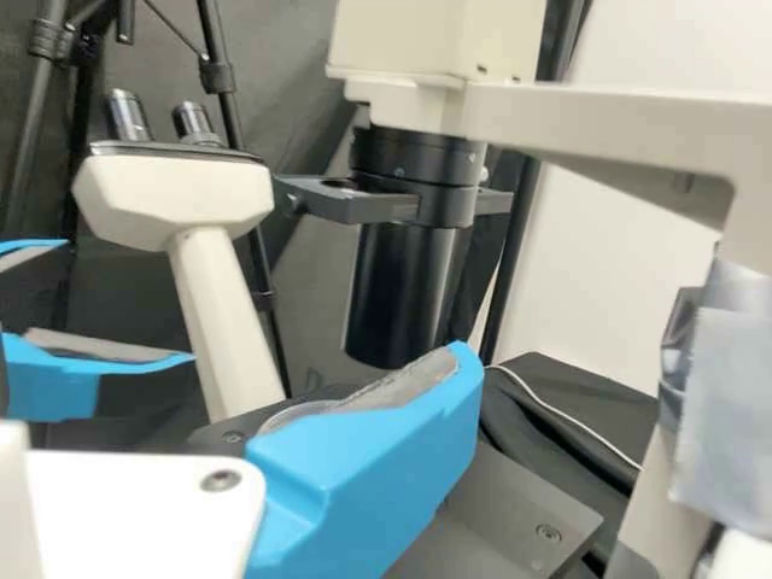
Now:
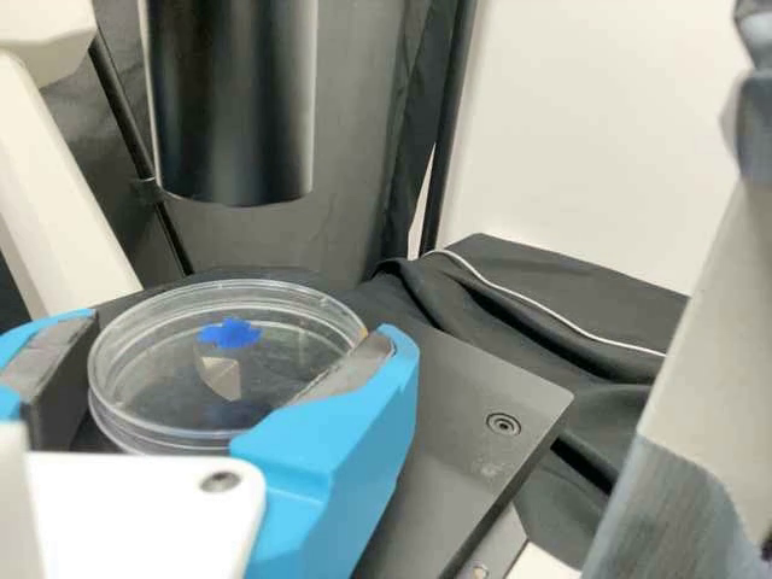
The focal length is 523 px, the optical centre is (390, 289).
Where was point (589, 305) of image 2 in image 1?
[636, 435]
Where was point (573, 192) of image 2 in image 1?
[625, 323]
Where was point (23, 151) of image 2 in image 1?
[224, 296]
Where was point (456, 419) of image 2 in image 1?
[514, 525]
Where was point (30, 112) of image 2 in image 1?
[230, 270]
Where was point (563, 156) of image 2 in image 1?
[616, 290]
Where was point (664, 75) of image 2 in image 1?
[709, 230]
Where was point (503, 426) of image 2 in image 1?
[548, 535]
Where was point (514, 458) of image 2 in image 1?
[555, 560]
